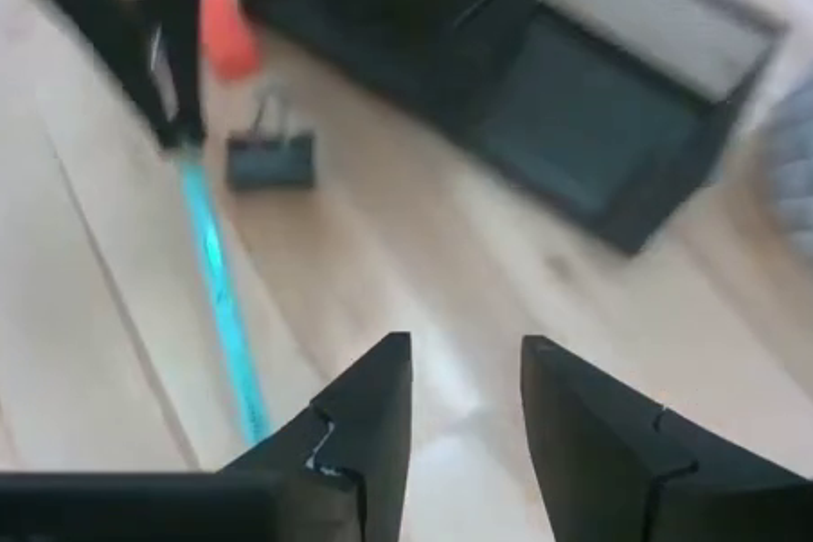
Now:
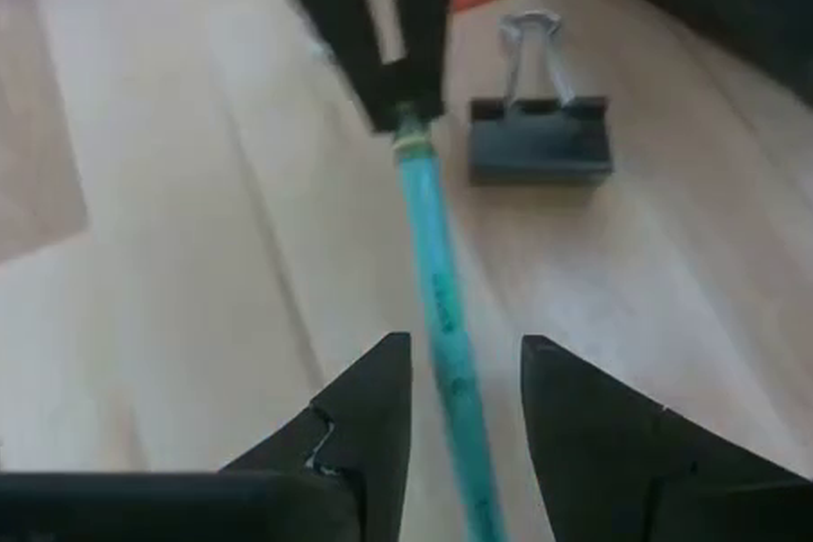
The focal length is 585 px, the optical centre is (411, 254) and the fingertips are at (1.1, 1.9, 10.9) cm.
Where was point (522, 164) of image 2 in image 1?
[261, 175]
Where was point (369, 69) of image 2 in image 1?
[158, 114]
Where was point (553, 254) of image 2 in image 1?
[288, 236]
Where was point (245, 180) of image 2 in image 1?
[69, 196]
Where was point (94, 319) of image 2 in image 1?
out of view
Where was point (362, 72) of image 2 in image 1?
[155, 116]
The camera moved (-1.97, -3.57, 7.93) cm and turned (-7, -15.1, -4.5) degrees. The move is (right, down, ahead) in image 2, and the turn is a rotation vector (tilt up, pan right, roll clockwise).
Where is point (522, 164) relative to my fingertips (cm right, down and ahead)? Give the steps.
Same point in image 1: (261, 175)
Lens distortion: small
Without the rotation = (261, 175) rotated by (7, 15.1, 4.5) degrees = (426, 98)
Disparity in x = 426 − 522 = -96 px
Pixels from centre = 426 − 411 = 15 px
Depth = (focal length × move right − pixels from centre × move ahead) / disparity = (585 × (-1.97) − 15 × 7.93) / (-96) = (-1152.45 − 118.95) / (-96) = -1271.4 / (-96) = 13.2 cm
Right of the camera = (x − centre x) × depth / focal length = (522 − 411) × 13.2 / 585 = 2.5 cm
Down from the camera = (y − centre y) × depth / focal length = (164 − 254) × 13.2 / 585 = -2.0 cm
From the fingertips = (right, down, depth) − fingertips = (2.5, -2.0, 13.2) − (1.1, 1.9, 10.9) = (1.4, -3.9, 2.3) cm
If I closed now, would that point be between the fingertips? no
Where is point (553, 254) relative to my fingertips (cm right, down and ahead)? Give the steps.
Same point in image 1: (288, 236)
Lens distortion: small
Without the rotation = (288, 236) rotated by (7, 15.1, 4.5) degrees = (448, 161)
Disparity in x = 448 − 553 = -105 px
Pixels from centre = 448 − 411 = 37 px
Depth = (focal length × move right − pixels from centre × move ahead) / disparity = (585 × (-1.97) − 37 × 7.93) / (-105) = (-1152.45 − 293.41) / (-105) = -1445.86 / (-105) = 13.8 cm
Right of the camera = (x − centre x) × depth / focal length = (553 − 411) × 13.8 / 585 = 3.3 cm
Down from the camera = (y − centre y) × depth / focal length = (254 − 254) × 13.8 / 585 = 0.0 cm
From the fingertips = (right, down, depth) − fingertips = (3.3, 0.0, 13.8) − (1.1, 1.9, 10.9) = (2.2, -1.9, 2.9) cm
If I closed now, would that point be between the fingertips? no
